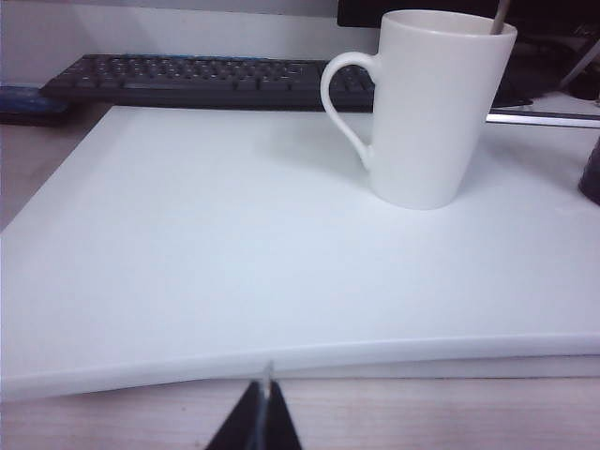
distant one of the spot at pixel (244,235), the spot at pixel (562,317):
spot at pixel (244,235)
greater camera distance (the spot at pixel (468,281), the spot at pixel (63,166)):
spot at pixel (63,166)
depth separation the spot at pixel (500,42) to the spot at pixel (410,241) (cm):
4
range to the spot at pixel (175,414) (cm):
21
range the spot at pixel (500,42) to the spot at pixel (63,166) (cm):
33
